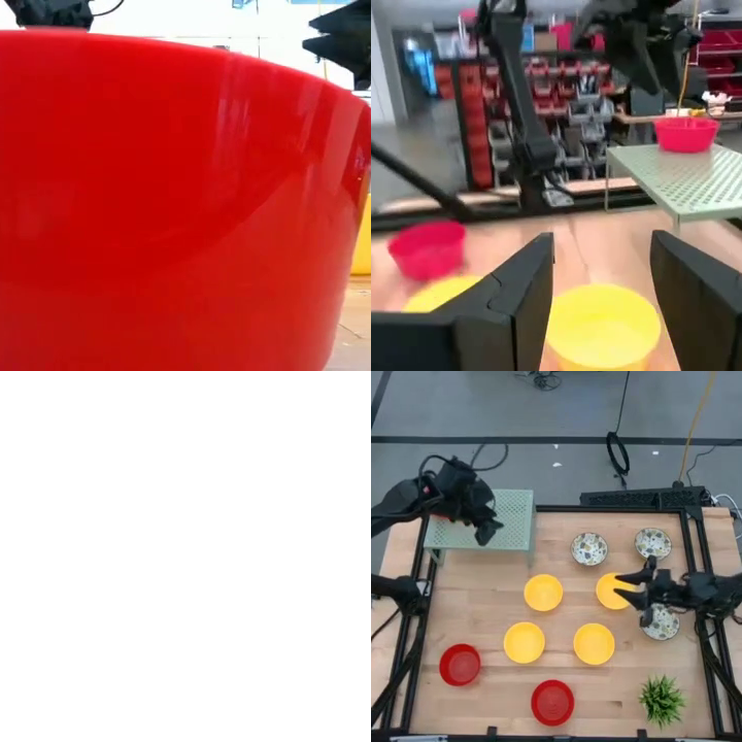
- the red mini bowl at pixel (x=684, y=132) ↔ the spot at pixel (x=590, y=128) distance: 1.70 m
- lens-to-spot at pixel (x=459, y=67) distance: 2.38 m
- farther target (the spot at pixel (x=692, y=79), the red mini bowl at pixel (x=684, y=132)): the spot at pixel (x=692, y=79)
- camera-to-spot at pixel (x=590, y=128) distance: 2.26 m
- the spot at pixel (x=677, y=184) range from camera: 0.45 m
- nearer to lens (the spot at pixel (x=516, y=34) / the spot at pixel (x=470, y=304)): the spot at pixel (x=470, y=304)
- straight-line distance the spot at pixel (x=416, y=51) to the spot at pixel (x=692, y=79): 3.53 m
